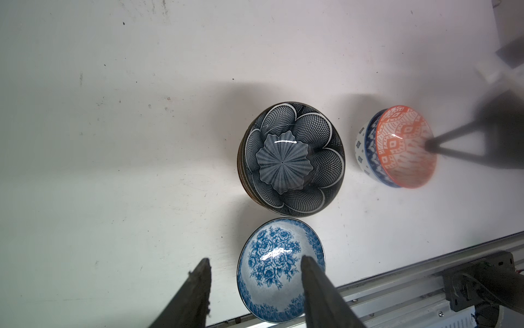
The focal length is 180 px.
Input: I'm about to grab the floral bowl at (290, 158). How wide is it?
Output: Maybe 11.4 cm.
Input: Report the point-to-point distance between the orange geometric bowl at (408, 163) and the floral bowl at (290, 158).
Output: Close to 22.3 cm.
